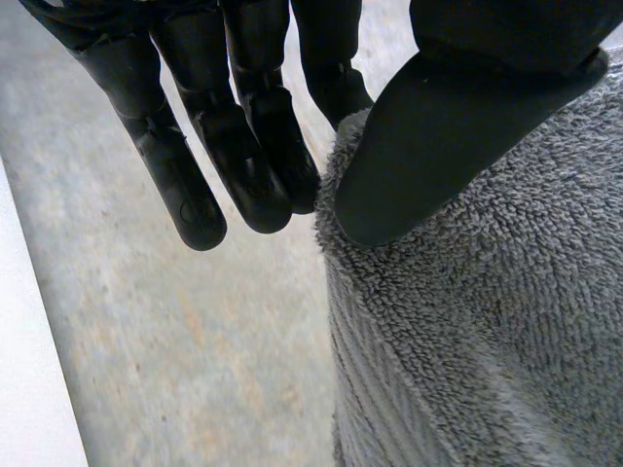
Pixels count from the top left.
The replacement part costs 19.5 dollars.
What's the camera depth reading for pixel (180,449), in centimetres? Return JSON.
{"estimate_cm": 59.5}
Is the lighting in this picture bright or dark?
Bright
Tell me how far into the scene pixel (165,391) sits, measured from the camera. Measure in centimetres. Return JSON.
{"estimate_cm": 62.3}
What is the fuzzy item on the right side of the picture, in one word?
Towel
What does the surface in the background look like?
Mottled grey and beige floor
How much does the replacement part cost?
19.5 dollars
